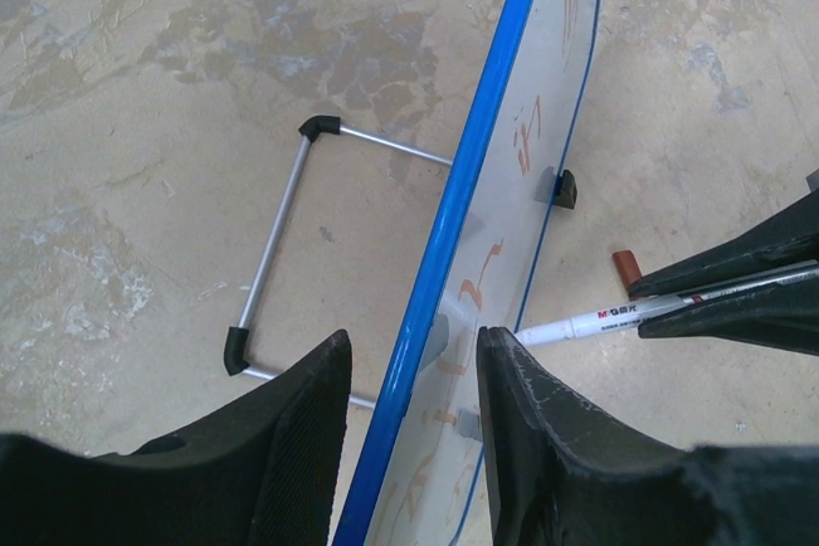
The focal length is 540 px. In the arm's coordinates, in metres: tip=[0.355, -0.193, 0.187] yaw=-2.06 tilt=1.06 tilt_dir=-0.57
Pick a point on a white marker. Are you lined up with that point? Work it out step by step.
White marker: at (615, 318)
Going straight down, the gripper lands at: (423, 337)
Error right in the picture ≈ 0.078 m
Error up in the picture ≈ 0.011 m
Picture right, in the arm's axes = (cos(yaw), sin(yaw)) = (cos(-2.06), sin(-2.06)) = (-0.470, -0.883)
Picture up, in the arm's axes = (-sin(yaw), cos(yaw)) = (0.883, -0.470)
Move = error right × picture right + error up × picture up = 0.078 × (-0.470, -0.883) + 0.011 × (0.883, -0.470) = (-0.027, -0.074) m
Goal = tip + move = (0.355, -0.193) + (-0.027, -0.074) = (0.328, -0.267) m
Distance to move = √((-0.027)² + (-0.074)²) = 0.079 m
Lined up (within 0.02 m)? 0.079 ≥ 0.02, so no
